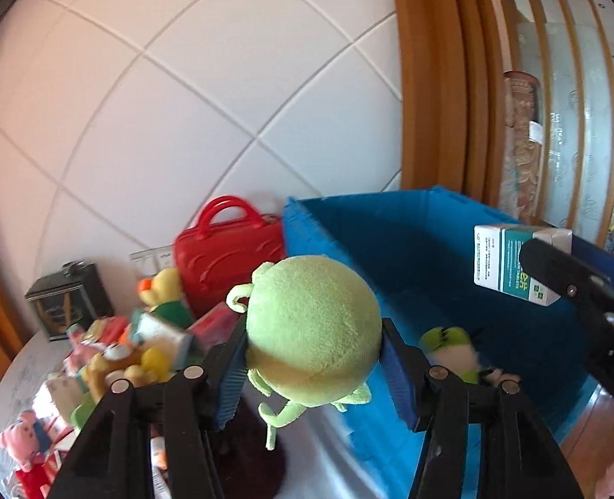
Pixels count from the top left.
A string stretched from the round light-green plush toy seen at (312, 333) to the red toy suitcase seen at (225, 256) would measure 0.507 m.
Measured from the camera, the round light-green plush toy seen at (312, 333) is 0.088 m away.
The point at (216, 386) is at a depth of 0.068 m.
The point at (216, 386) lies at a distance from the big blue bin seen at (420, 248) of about 0.690 m.
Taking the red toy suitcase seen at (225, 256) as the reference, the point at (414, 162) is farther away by 0.134 m.
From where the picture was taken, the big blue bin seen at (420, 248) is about 0.667 m away.
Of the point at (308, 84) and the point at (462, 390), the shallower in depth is the point at (462, 390).
